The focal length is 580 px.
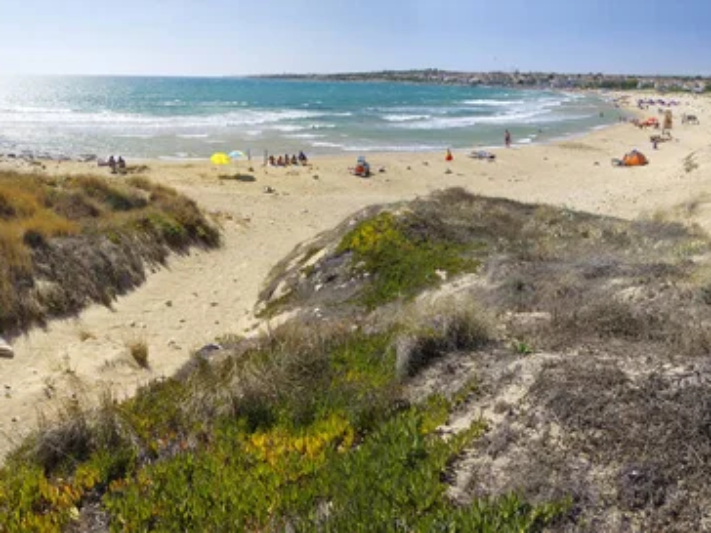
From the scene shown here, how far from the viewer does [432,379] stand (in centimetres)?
521

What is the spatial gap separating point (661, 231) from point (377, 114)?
221 ft

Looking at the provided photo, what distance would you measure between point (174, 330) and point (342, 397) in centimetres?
686

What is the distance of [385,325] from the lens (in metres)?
6.72

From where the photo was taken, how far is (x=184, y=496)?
12.6 ft

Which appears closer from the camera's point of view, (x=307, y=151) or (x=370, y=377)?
(x=370, y=377)

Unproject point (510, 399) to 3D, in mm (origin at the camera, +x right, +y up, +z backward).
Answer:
(1232, -1053, -4582)

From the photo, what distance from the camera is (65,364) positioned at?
9118 mm

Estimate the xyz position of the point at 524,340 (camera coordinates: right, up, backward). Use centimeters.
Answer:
(168, -74, -573)

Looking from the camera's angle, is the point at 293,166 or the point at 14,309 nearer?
the point at 14,309

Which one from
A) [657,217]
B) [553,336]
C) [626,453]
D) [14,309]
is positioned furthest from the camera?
[657,217]

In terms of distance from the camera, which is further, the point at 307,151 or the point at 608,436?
the point at 307,151

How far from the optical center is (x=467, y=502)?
139 inches

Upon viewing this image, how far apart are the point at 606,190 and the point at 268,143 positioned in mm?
27357

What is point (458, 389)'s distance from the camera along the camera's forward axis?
4871mm

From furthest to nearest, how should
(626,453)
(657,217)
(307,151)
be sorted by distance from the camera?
(307,151)
(657,217)
(626,453)

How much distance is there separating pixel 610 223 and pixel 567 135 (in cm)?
4576

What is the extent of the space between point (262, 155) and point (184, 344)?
31.1 meters

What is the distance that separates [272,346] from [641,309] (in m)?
4.04

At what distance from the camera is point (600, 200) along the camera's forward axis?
77.9ft

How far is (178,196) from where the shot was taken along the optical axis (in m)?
19.1

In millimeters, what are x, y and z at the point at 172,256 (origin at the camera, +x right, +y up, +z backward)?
(-4672, 251, -14782)

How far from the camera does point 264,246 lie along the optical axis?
17.0m
